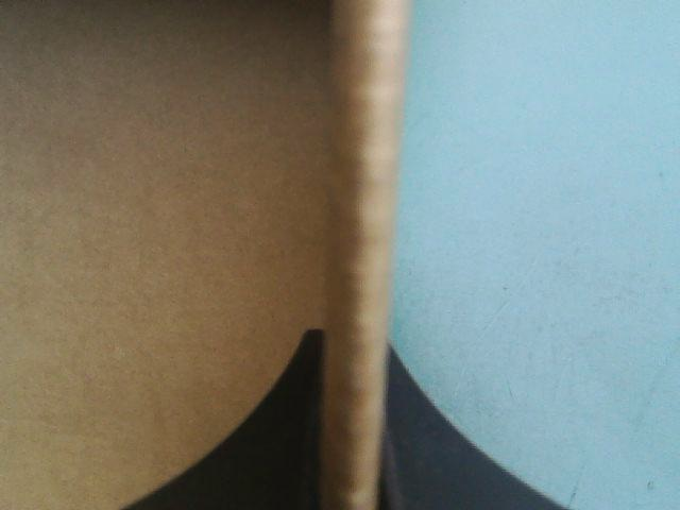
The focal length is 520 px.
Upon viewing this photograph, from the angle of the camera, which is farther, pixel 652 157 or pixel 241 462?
pixel 652 157

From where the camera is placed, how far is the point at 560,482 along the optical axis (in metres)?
0.264

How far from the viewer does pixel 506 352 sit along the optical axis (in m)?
0.288

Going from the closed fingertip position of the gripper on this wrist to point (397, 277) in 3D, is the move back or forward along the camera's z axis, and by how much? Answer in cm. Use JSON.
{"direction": "forward", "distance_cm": 18.5}

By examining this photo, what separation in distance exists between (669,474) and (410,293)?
0.154 m

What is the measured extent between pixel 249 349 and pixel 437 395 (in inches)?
5.89

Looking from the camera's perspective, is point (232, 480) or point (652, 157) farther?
point (652, 157)

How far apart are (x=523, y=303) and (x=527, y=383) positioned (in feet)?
0.141

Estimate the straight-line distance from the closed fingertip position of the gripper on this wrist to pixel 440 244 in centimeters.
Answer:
19.9

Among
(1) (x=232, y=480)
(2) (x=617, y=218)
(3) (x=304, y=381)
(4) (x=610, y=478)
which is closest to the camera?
(1) (x=232, y=480)

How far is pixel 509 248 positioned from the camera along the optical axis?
0.307m

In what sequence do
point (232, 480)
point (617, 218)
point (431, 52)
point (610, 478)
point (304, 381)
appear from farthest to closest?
point (431, 52) > point (617, 218) > point (610, 478) > point (304, 381) > point (232, 480)

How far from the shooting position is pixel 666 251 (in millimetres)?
298

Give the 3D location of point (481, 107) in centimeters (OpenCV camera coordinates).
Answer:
(9.2, -7.9, 33.9)

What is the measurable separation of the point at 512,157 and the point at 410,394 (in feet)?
0.867

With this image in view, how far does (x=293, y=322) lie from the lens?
0.542 feet

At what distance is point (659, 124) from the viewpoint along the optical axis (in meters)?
0.324

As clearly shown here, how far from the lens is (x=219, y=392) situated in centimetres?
17.3

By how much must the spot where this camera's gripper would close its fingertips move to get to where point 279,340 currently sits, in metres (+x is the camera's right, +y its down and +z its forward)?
(-0.020, 0.003, 0.045)

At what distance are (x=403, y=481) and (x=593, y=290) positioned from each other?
0.266 m

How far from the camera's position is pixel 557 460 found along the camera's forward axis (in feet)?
0.879

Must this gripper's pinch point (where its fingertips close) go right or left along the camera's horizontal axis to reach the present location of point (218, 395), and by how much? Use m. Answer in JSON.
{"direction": "left", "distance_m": 0.041}

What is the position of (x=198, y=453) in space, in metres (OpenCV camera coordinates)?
(-0.046, 0.073, 0.174)

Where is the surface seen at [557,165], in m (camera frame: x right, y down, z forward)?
(0.133, -0.040, 0.322)

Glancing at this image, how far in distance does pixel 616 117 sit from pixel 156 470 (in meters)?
0.316

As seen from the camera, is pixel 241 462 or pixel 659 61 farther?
pixel 659 61

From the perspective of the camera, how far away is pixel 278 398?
8.8 centimetres
